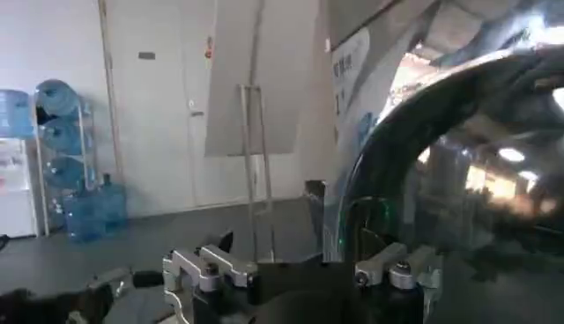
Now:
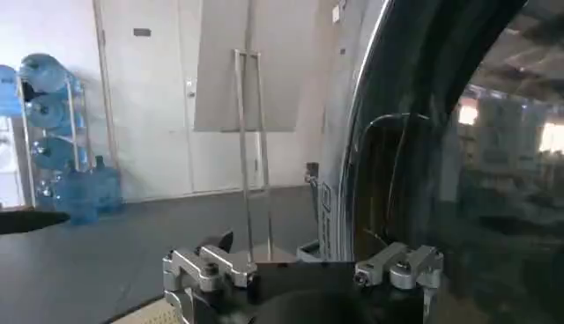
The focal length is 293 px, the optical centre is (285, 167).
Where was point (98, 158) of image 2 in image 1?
[105, 175]
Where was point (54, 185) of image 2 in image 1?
[66, 203]
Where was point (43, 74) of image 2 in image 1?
[57, 99]
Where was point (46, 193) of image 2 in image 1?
[58, 210]
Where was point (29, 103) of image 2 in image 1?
[43, 126]
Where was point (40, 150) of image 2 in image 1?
[53, 170]
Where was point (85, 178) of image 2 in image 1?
[94, 195]
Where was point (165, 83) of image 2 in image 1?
[168, 103]
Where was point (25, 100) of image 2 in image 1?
[39, 124]
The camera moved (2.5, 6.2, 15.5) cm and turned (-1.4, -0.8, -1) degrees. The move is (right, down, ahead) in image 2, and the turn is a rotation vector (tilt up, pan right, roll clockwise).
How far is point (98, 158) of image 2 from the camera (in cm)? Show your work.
Match in image 1: (105, 175)
Lens distortion: small
With the camera's turn undone = (105, 175) rotated by (1.4, 0.8, 1) degrees = (111, 165)
Shift in x = 111 - 98 = 13 px
Pixels from centre = 111 - 285 = -174 px
Depth = (focal length × move right - pixels from centre × move ahead) / shift = (293 × 2.5 - (-174) × 15.5) / 13 = (732.5 - (-2697)) / 13 = 3429.5 / 13 = 263.8 cm
